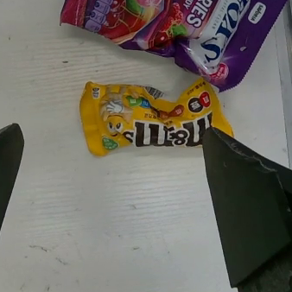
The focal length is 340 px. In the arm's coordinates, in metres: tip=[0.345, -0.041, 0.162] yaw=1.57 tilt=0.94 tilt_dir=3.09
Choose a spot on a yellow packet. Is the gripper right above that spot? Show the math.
Yellow packet: at (152, 119)
Where the gripper would land: (107, 125)
Error right in the image ≈ 0.034 m
Error up in the image ≈ 0.005 m
Image right, in the arm's axes = (cos(yaw), sin(yaw)) = (cos(1.57), sin(1.57)) = (0.001, 1.000)
Image up, in the arm's axes = (-sin(yaw), cos(yaw)) = (-1.000, 0.001)
Move = error right × image right + error up × image up = 0.034 × (0.001, 1.000) + 0.005 × (-1.000, 0.001) = (-0.005, 0.034) m
Goal = tip + move = (0.345, -0.041) + (-0.005, 0.034) = (0.340, -0.007) m
Distance to move = √((-0.005)² + 0.034²) = 0.034 m
Lined up (within 0.02 m)? 0.034 ≥ 0.02, so no
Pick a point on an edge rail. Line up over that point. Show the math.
Edge rail: at (290, 59)
Where the gripper would land: (107, 125)
Error right in the image ≈ 0.172 m
Error up in the image ≈ 0.062 m
Image right, in the arm's axes = (cos(yaw), sin(yaw)) = (cos(1.57), sin(1.57)) = (0.001, 1.000)
Image up, in the arm's axes = (-sin(yaw), cos(yaw)) = (-1.000, 0.001)
Move = error right × image right + error up × image up = 0.172 × (0.001, 1.000) + 0.062 × (-1.000, 0.001) = (-0.062, 0.172) m
Goal = tip + move = (0.345, -0.041) + (-0.062, 0.172) = (0.283, 0.131) m
Distance to move = √((-0.062)² + 0.172²) = 0.183 m
Lined up before the move (within 0.02 m)? 0.183 ≥ 0.02, so no
